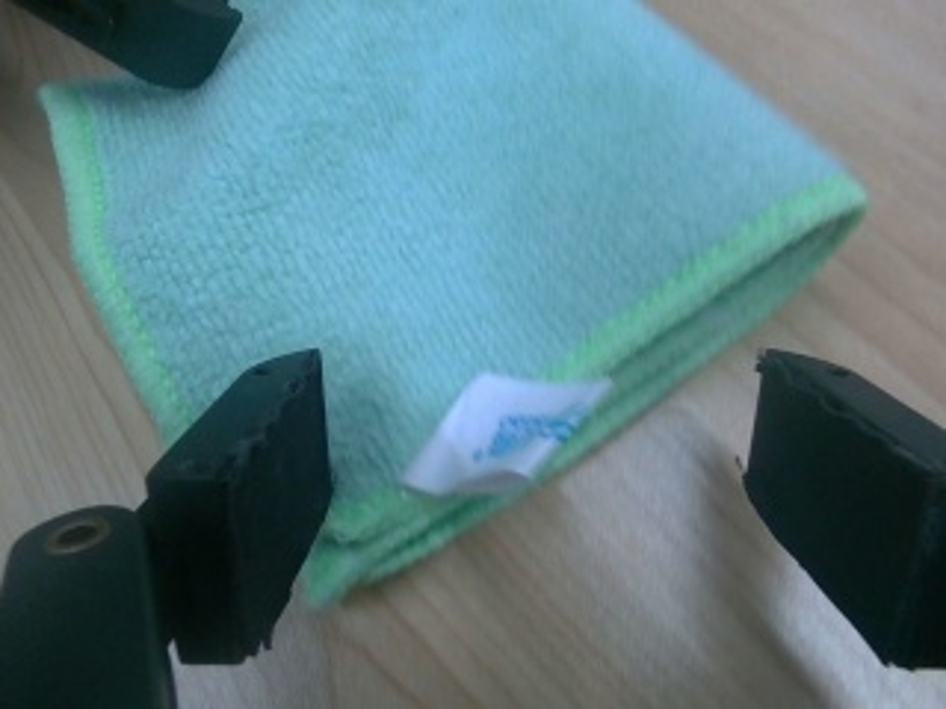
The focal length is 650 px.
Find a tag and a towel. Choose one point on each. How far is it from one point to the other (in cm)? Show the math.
Tag: at (512, 418), depth ≈ 10.5 cm
Towel: at (459, 187), depth ≈ 10.6 cm
Gap in the image plane ≈ 3.9 cm
Depth gap = 10.6 - 10.5 = 0.1 cm
Distance = sqrt(gap in the image plane^2 + depth gap^2) = sqrt(3.9^2 + 0.1^2) = 3.9 cm
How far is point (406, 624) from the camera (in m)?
0.11
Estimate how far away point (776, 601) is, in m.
0.10
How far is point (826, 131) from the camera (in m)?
0.15
